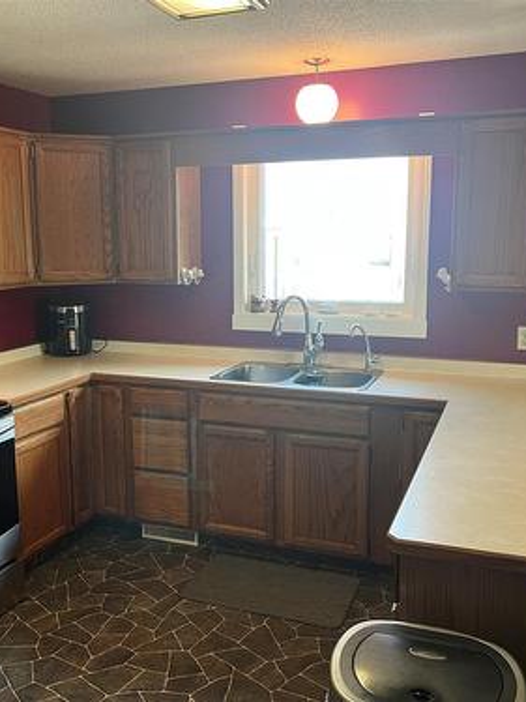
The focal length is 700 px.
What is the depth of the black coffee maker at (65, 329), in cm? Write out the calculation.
Endpoints: (68, 303), (68, 356)
Actual size ~ 30.5 cm
Size in the image = 356 - 303 = 53 px
Distance from the camera = focal length * actual size / size in the image = 700 * 30.5 / 53 = 402.8 cm
